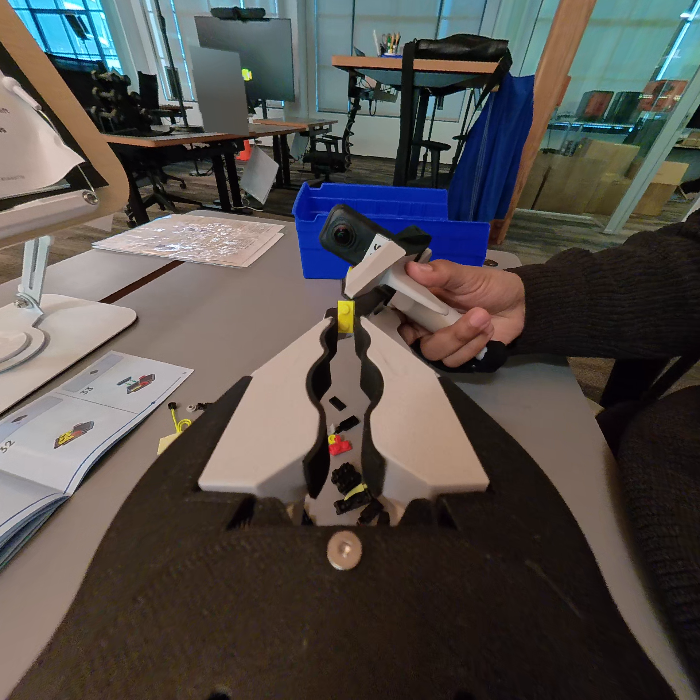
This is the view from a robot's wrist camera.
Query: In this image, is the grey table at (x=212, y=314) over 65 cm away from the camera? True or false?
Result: False.
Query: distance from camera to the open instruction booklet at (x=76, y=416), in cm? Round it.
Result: 25
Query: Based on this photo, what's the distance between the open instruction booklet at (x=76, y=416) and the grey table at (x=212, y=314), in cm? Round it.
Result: 18
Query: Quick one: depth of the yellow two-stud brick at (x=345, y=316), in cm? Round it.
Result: 14
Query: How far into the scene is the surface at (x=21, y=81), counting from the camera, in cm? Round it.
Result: 25
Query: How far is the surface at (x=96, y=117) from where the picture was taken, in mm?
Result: 1753
